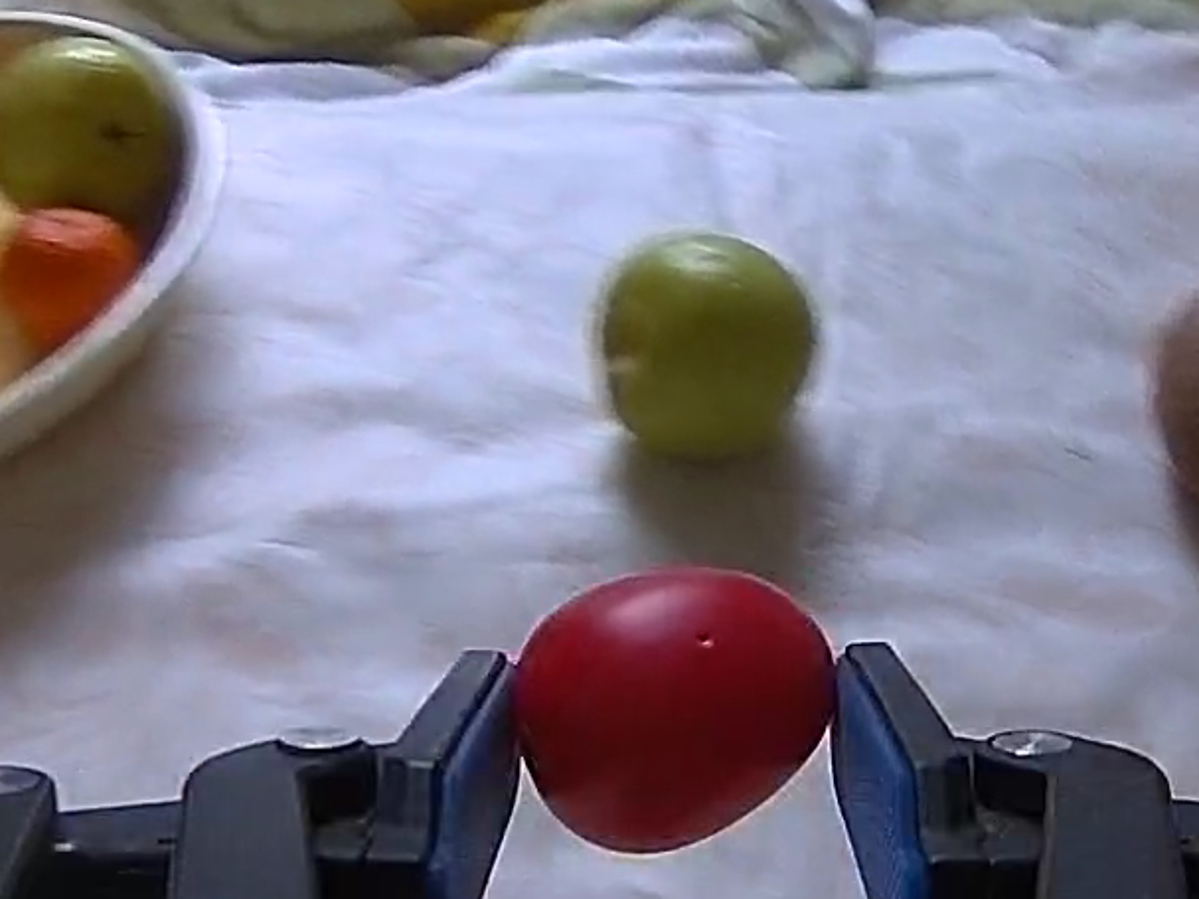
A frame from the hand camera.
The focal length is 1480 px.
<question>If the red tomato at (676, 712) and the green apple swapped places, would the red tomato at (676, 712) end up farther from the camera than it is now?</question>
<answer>yes</answer>
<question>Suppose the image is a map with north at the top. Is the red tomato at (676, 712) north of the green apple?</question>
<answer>no</answer>
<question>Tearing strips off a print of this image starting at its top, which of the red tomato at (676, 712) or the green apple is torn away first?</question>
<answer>the green apple</answer>
